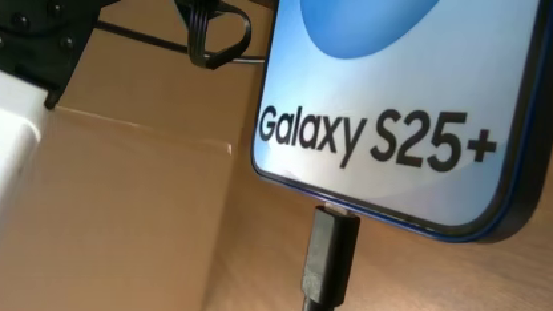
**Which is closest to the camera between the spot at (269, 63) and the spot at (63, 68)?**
The spot at (269, 63)

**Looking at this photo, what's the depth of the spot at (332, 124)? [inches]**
3.3 in

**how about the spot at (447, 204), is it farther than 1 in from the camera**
Yep

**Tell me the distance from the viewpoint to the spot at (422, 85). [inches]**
2.6 in

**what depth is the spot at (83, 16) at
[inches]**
7.7 in

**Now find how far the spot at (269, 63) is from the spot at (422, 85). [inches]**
2.1 in

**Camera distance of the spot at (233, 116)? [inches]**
35.0 in

